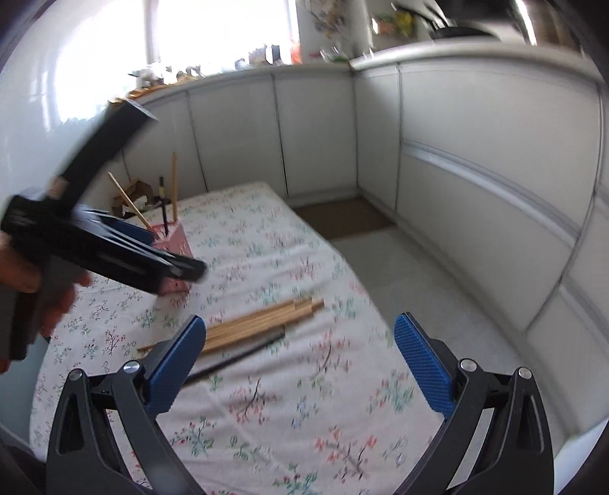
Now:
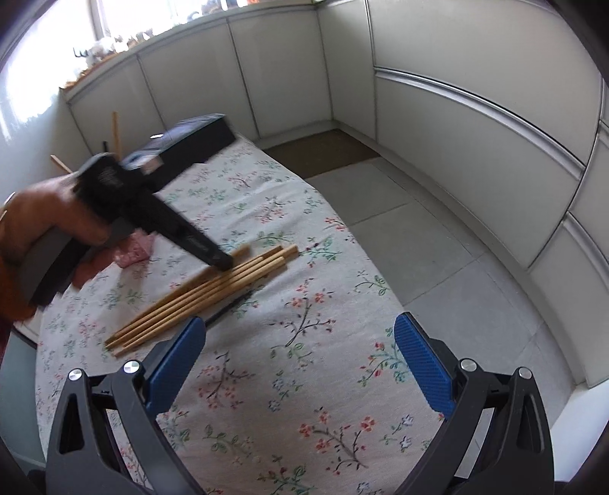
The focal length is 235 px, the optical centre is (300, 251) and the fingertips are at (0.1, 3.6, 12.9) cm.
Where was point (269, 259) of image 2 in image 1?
[299, 307]
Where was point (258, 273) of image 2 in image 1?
[290, 318]
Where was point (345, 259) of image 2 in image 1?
[363, 317]
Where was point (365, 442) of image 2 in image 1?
[368, 456]
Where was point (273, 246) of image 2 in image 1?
[304, 298]
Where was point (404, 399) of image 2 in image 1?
[401, 425]
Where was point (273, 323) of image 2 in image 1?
[301, 360]
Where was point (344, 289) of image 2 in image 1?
[360, 340]
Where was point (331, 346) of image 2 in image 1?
[346, 381]
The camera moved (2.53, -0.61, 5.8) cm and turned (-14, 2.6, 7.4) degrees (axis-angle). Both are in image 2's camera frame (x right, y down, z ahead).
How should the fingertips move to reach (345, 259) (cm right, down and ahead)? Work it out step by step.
In image 1: (363, 317)
Lens distortion: small
Corrected for the turn = (363, 317) rotated by (14, -2.6, -7.4) degrees = (354, 250)
Shift in x = 354 - 345 = 9 px, too small to triangulate
Depth by eye ≈ 23.1 cm
Right of the camera = (x - centre x) · depth / focal length = (345 - 300) · 23.1 / 235 = 4.4 cm
Down from the camera = (y - centre y) · depth / focal length = (259 - 251) · 23.1 / 235 = 0.8 cm
Offset = (right, down, depth) - fingertips = (4.4, 0.8, 23.1) - (0.1, 3.6, 12.9) = (4.3, -2.8, 10.2) cm
Between the fingers? no
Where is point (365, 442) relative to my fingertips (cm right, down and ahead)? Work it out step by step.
In image 1: (368, 456)
Lens distortion: too large to triangulate
Depth by eye ≈ 12.2 cm
Right of the camera ≈ 4.7 cm
Down from the camera ≈ 13.6 cm
Offset = (right, down, depth) - fingertips = (4.7, 13.6, 12.2) - (0.1, 3.6, 12.9) = (4.6, 10.0, -0.7) cm
Between the fingers? no
